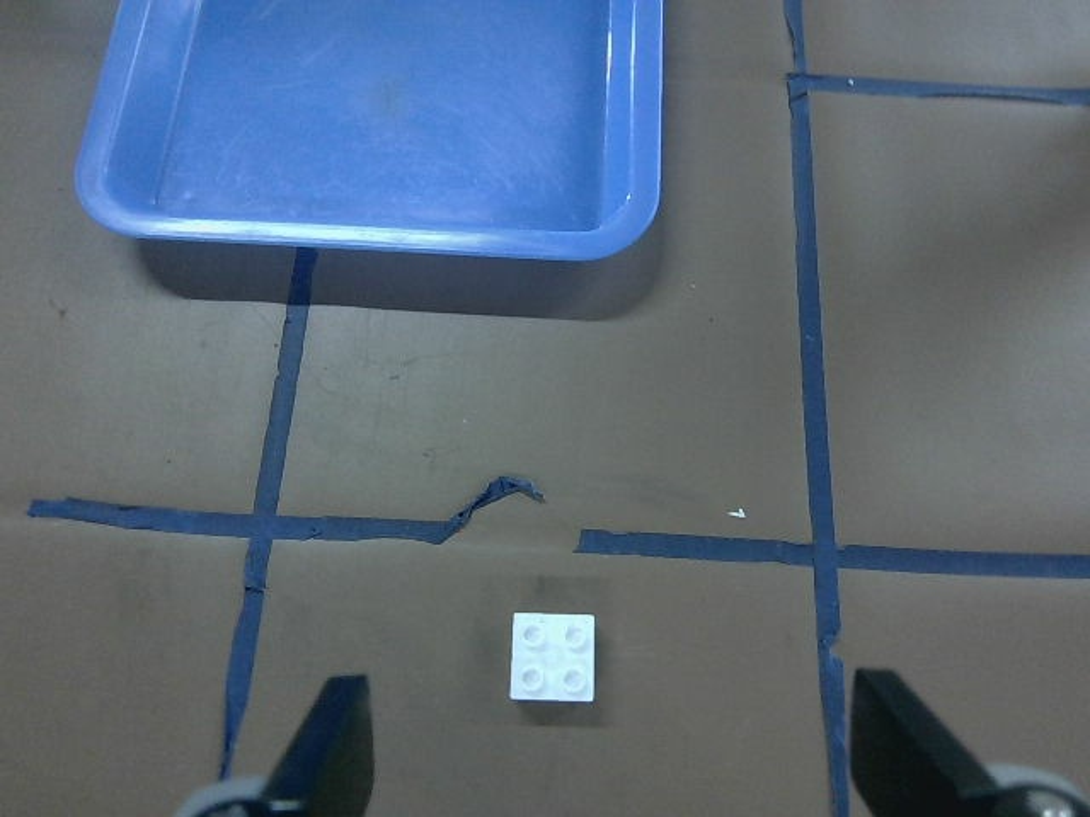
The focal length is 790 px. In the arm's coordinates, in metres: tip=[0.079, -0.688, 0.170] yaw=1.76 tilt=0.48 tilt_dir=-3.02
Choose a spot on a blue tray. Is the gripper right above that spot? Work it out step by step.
Blue tray: at (426, 126)
Going straight down, the gripper lands at: (570, 702)
Offset right in the picture ≈ -0.065 m
Offset up in the picture ≈ 0.272 m
Picture right, in the arm's axes = (cos(yaw), sin(yaw)) = (cos(1.76), sin(1.76)) = (-0.188, 0.982)
Picture up, in the arm's axes = (-sin(yaw), cos(yaw)) = (-0.982, -0.188)
Move = offset right · picture right + offset up · picture up = -0.065 · (-0.188, 0.982) + 0.272 · (-0.982, -0.188) = (-0.255, -0.115) m
New position = tip + move = (0.079, -0.688) + (-0.255, -0.115) = (-0.176, -0.803) m
Length of the move = √((-0.255)² + (-0.115)²) = 0.280 m
Lined up (within 0.02 m)? 0.280 ≥ 0.02, so no
